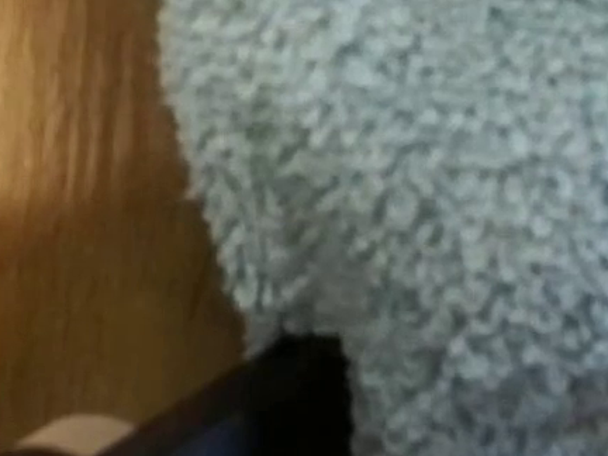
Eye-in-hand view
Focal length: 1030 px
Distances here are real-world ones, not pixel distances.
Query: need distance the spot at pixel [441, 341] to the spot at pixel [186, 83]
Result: 0.04 metres.
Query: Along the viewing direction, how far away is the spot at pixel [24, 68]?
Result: 0.13 metres.
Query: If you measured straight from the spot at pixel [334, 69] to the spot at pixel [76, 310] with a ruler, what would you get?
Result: 0.05 metres.
